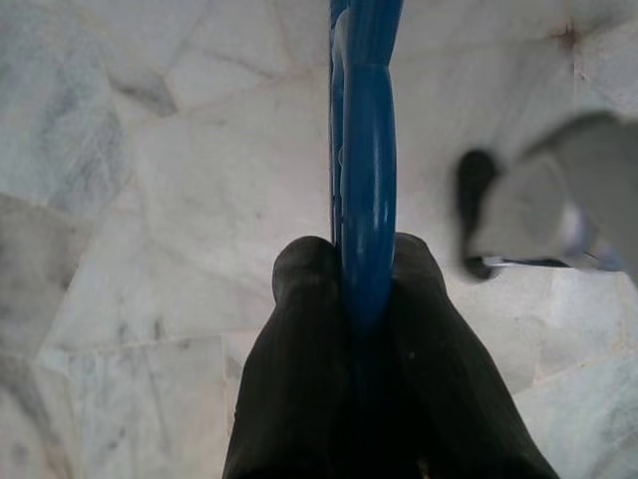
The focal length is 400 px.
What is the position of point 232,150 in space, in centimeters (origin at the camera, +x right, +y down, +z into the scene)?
(-14.2, -14.7, 62.9)

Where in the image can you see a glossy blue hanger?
(368, 150)

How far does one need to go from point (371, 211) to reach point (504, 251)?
1.983 ft

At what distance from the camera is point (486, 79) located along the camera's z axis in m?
0.56

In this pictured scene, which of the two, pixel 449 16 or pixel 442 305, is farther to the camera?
pixel 449 16

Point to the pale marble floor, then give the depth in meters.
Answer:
[150,201], 0.671 meters

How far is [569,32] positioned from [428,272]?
629 mm

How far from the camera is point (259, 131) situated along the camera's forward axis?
61.4 cm

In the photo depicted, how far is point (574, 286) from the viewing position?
0.61m

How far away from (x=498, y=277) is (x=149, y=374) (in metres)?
0.64

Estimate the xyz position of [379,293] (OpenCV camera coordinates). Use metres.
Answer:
(0.010, 0.009, 0.068)

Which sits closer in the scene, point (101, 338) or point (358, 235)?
point (358, 235)

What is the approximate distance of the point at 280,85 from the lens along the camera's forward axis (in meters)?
0.59

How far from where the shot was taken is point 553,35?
21.19 inches

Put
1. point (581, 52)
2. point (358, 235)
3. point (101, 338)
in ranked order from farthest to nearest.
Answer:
point (101, 338), point (581, 52), point (358, 235)

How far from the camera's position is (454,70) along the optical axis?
558 millimetres

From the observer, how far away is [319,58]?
0.58 meters

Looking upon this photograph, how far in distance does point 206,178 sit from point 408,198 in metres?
0.32

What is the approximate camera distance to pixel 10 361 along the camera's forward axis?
2.575 feet
